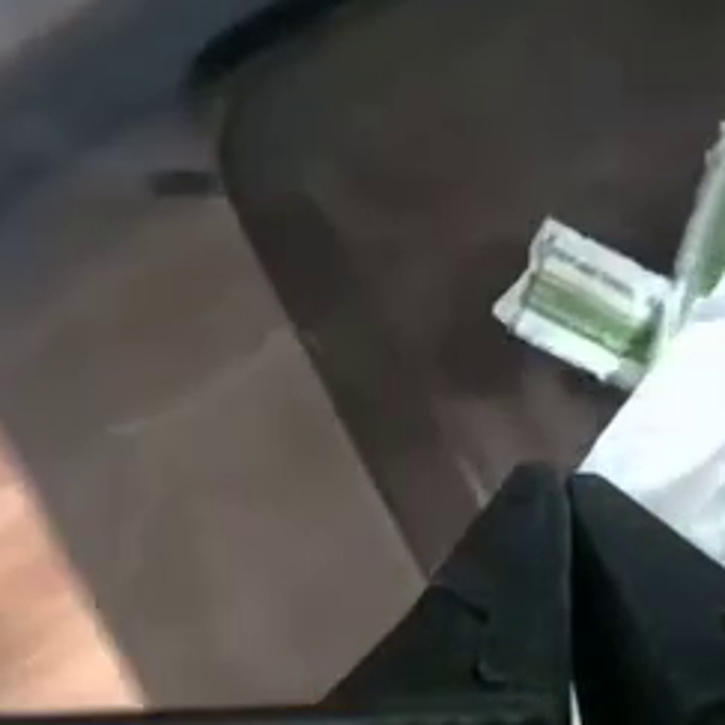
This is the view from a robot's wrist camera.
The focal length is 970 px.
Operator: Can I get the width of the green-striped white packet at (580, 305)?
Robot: 2.7 centimetres
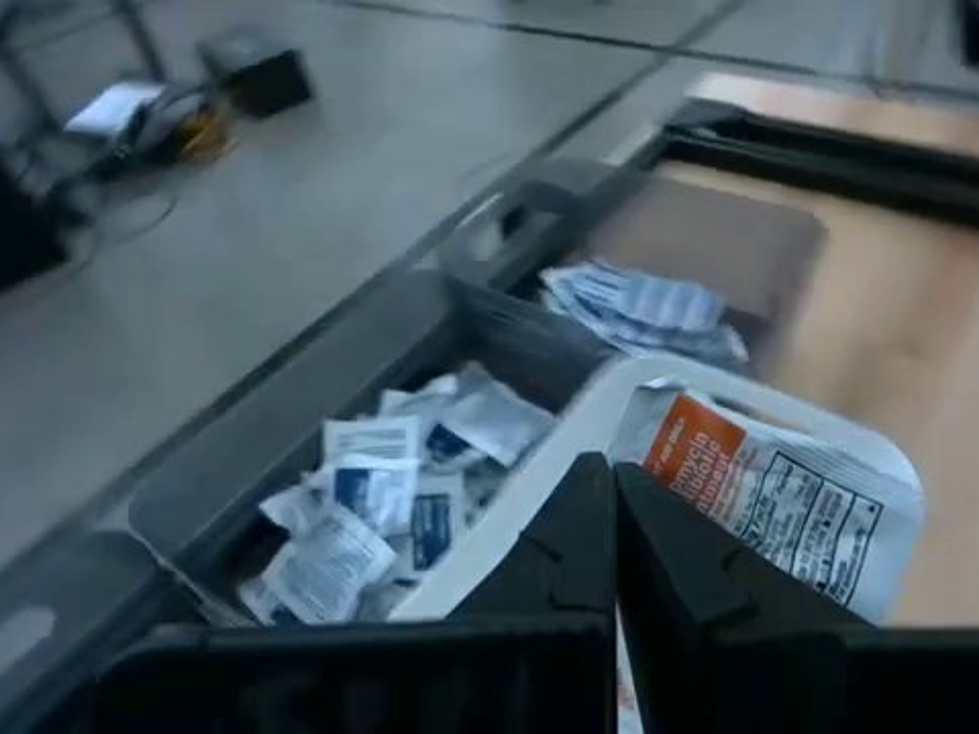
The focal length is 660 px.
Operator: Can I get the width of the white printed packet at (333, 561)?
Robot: 5.1 centimetres
